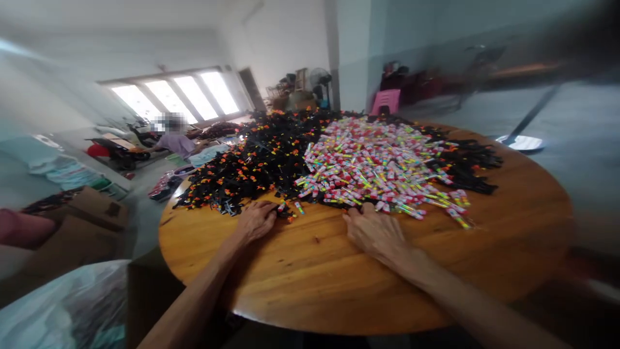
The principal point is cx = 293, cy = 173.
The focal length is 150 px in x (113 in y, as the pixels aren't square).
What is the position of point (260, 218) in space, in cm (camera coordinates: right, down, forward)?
(-7.5, 13.5, 34.4)

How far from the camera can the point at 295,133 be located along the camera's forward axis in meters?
0.48

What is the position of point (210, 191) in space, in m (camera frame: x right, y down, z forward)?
(-0.303, 0.081, 0.550)

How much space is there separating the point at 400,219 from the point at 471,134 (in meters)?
0.57

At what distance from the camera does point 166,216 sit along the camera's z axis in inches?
21.23

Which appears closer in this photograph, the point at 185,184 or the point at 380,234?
the point at 380,234

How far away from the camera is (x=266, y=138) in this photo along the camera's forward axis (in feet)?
1.57

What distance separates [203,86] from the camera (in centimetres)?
624.9

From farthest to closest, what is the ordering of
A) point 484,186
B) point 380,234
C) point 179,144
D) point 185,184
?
point 179,144, point 185,184, point 484,186, point 380,234

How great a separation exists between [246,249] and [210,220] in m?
0.21

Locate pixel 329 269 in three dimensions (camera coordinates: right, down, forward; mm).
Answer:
(66, 233, 279)

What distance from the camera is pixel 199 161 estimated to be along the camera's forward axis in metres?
1.52

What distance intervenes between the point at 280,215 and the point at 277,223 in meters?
0.03

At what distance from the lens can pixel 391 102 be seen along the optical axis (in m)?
2.55

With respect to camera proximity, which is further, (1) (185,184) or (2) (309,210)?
(1) (185,184)

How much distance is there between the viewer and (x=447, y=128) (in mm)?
589

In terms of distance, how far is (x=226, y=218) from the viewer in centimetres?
45.1

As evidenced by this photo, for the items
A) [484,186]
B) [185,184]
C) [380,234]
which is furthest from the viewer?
[185,184]

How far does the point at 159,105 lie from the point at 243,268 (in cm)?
852.9

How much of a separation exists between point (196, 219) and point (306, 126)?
0.55 meters

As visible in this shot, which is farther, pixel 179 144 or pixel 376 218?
pixel 179 144

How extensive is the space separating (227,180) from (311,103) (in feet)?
15.62

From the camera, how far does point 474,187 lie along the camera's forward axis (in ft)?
1.19
